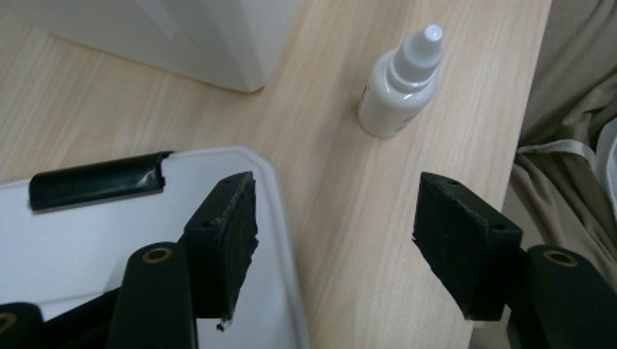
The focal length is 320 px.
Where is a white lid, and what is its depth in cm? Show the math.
Pixel: (418, 54)
Endpoints: (403, 86), (432, 24)
Size in the image = sqrt((432 - 403)**2 + (86 - 24)**2) = 68 px
True size ~ 2.6 cm
Distance = focal length * true size / size in the image = 320 * 2.6 / 68 = 12.2 cm
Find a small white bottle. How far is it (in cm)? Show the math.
Pixel: (402, 86)
Endpoints: (376, 65), (432, 93)
Size in the image = sqrt((432 - 376)**2 + (93 - 65)**2) = 63 px
True size ~ 2.8 cm
Distance = focal length * true size / size in the image = 320 * 2.8 / 63 = 14.2 cm
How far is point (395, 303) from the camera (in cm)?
17.5
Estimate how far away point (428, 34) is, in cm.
10.9
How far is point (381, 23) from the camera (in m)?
0.200
